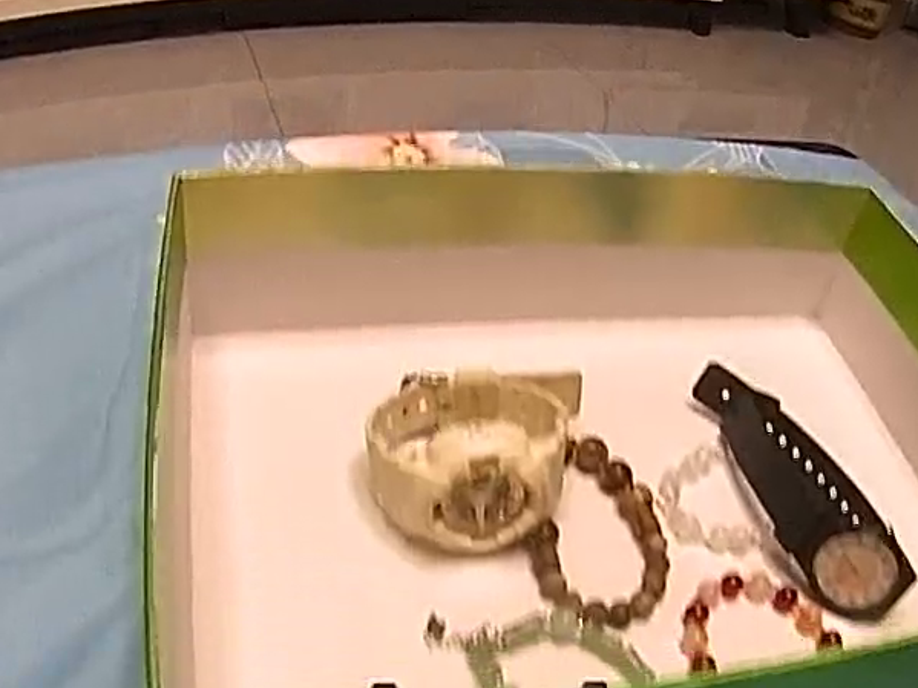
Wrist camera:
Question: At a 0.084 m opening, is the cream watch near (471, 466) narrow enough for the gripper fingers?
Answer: Yes.

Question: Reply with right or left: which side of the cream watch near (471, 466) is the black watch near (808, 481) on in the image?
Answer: Right.

